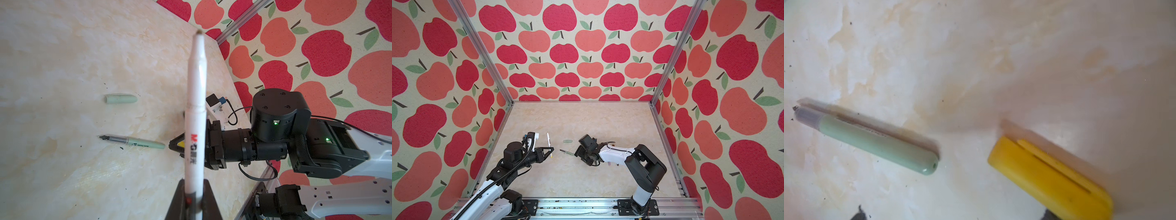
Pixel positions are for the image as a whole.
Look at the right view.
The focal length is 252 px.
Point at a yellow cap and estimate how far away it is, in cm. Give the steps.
Location: (1052, 186)
Edges: (1043, 204), (1070, 168)
Size in pixels = √((1070 − 1043)² + (204 − 168)²) = 45 px
Real size ≈ 1.5 cm
Depth = focal length × real size / size in pixels = 252 × 1.5 / 45 = 8.4 cm
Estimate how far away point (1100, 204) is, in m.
0.079
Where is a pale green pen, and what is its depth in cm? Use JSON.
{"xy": [873, 141], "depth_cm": 12.9}
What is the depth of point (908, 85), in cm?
11.3
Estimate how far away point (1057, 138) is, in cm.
8.4
